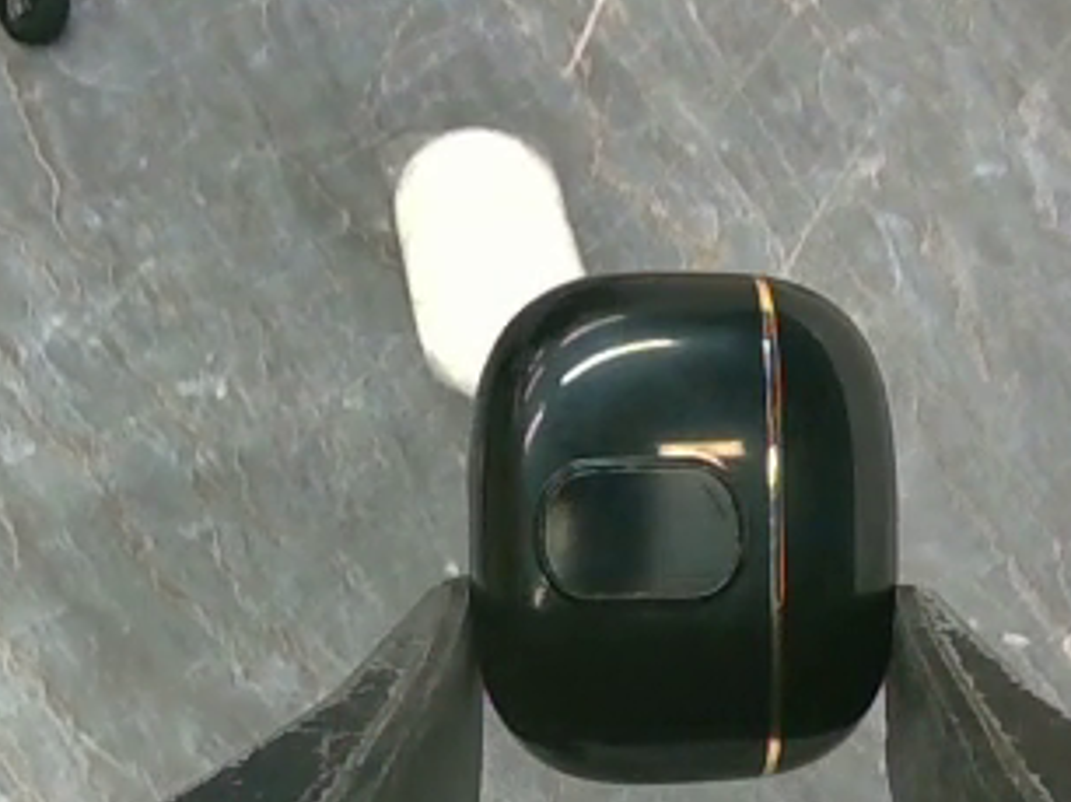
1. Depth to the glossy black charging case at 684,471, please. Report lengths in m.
0.133m
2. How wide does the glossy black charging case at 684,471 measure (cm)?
4.3cm
